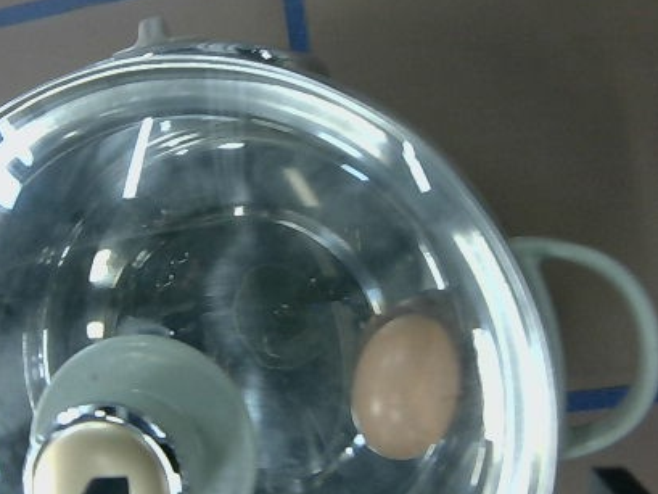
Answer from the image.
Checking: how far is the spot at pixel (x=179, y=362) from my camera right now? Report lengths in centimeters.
21.2
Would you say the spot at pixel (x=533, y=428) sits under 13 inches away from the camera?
Yes.
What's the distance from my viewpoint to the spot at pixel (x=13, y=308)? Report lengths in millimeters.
280
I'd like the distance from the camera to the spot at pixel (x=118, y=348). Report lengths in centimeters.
21.8
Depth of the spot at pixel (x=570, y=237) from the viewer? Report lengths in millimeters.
349
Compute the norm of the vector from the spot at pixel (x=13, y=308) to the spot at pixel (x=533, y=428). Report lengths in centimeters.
19.2
